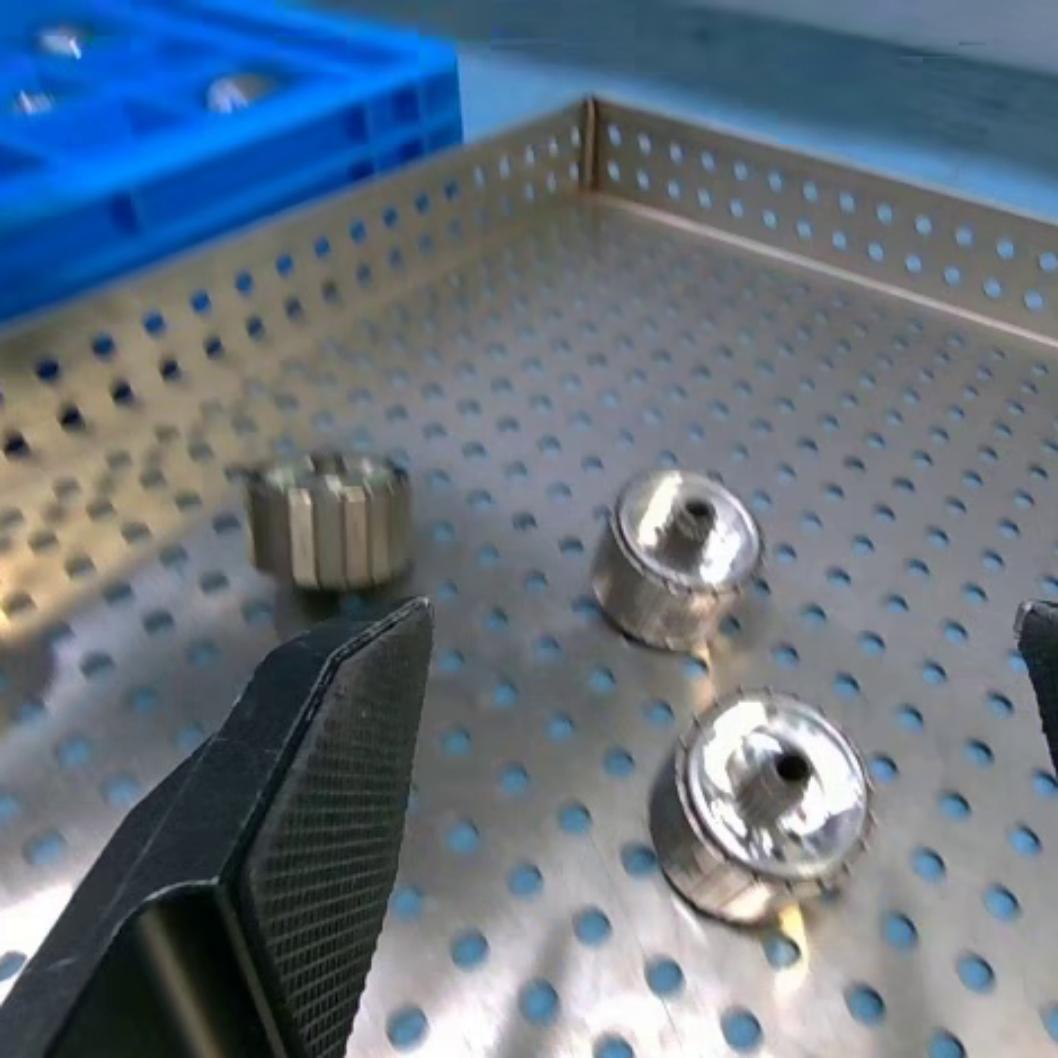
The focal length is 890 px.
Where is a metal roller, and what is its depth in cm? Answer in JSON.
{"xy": [327, 512], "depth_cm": 18.8}
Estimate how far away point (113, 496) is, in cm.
22.5
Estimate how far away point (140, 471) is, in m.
0.232
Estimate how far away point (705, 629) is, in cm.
19.6
